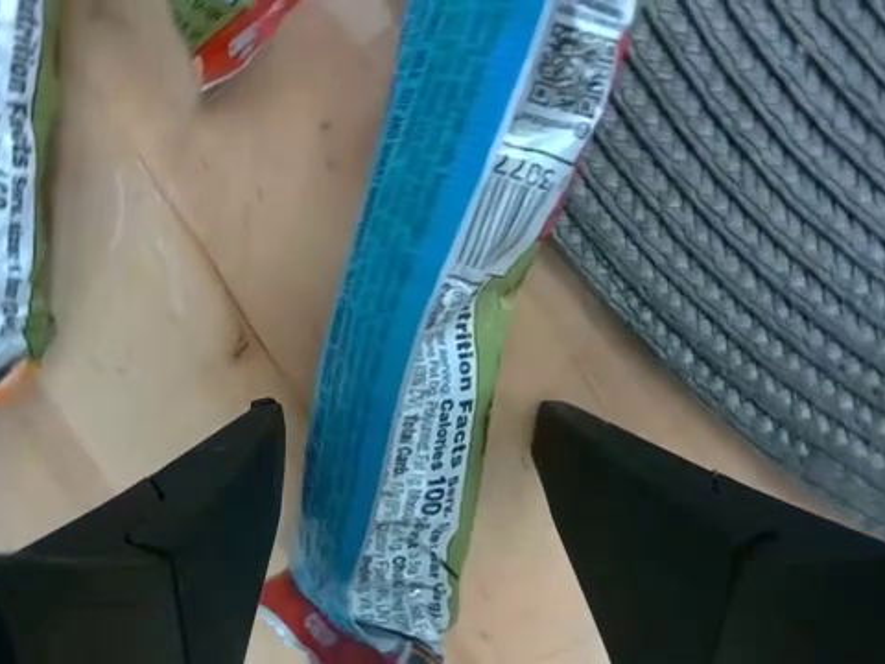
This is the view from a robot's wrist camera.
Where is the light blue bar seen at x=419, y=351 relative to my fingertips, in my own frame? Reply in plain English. I'd say 0.3 centimeters left, 2.2 centimeters up and 1.5 centimeters back.
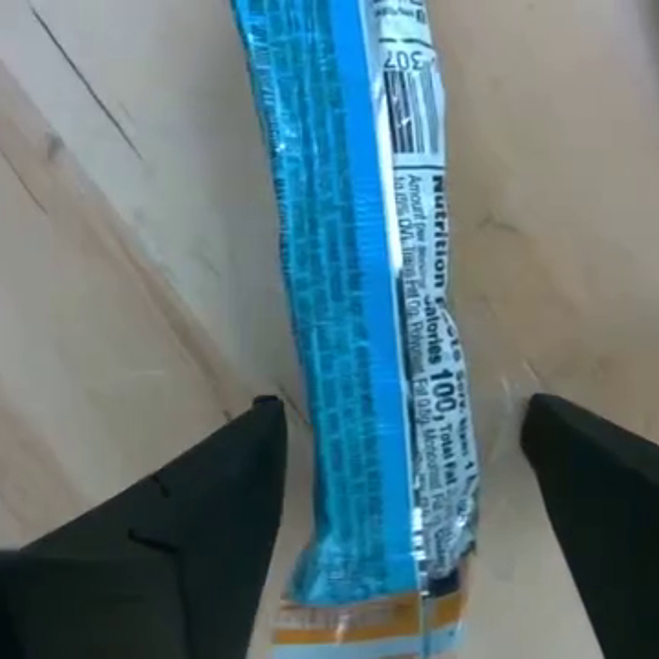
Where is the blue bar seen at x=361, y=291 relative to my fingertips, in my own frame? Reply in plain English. I'd say 1.2 centimeters left, 3.3 centimeters up and 2.2 centimeters back.
